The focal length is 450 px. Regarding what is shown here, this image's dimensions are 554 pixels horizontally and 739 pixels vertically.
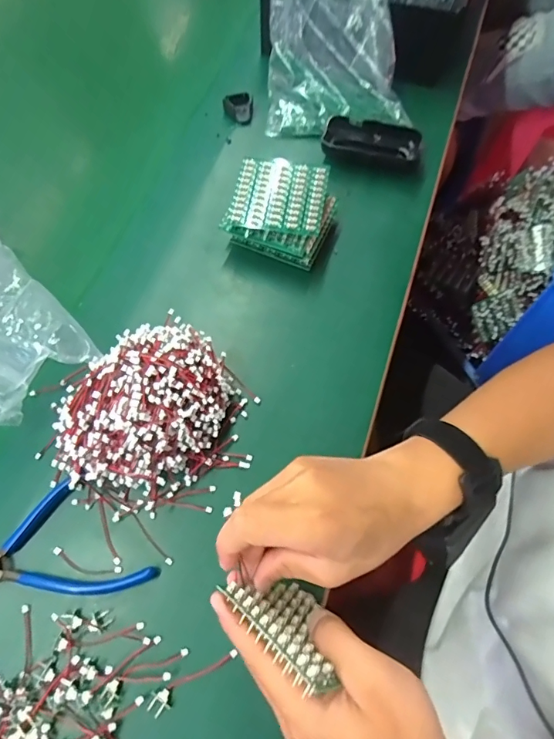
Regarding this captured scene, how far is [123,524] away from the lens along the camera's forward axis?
36.2 cm

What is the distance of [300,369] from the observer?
0.424 meters

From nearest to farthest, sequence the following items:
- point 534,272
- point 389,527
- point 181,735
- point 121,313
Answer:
point 389,527 → point 181,735 → point 121,313 → point 534,272

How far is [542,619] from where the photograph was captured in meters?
0.336

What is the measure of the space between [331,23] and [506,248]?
0.490 m

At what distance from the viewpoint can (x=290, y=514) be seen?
0.240m

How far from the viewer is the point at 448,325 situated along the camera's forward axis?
2.810ft

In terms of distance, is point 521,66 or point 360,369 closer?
point 360,369

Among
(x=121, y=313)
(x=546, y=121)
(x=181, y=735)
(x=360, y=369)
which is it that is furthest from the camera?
(x=546, y=121)

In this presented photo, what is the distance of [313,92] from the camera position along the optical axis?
53.4 centimetres

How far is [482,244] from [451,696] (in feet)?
2.401

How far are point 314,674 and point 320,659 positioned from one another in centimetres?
1.6

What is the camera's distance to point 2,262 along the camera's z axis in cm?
40.9

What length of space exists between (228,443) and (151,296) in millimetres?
197

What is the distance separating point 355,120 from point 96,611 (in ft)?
1.839

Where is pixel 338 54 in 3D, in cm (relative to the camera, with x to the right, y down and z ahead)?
(7.1, -36.7, 52.7)

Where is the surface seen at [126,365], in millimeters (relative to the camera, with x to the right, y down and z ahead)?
(-117, -3, 354)

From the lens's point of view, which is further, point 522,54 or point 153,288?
point 522,54

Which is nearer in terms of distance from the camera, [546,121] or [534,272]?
[534,272]

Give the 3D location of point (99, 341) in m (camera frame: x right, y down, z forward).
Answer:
(-0.185, -0.029, 0.474)

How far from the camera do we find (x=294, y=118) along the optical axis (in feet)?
1.760

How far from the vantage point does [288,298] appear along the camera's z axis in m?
0.454

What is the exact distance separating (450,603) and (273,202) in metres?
0.441
